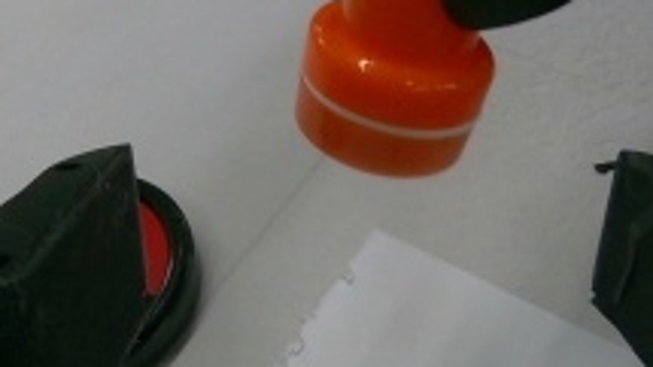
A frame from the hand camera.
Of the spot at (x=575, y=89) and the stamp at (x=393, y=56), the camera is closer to the stamp at (x=393, y=56).
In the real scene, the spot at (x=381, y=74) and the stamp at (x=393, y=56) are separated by 3 mm, point to point.
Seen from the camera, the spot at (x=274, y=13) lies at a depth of 266 mm.
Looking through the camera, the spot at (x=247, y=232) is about 202 mm away.
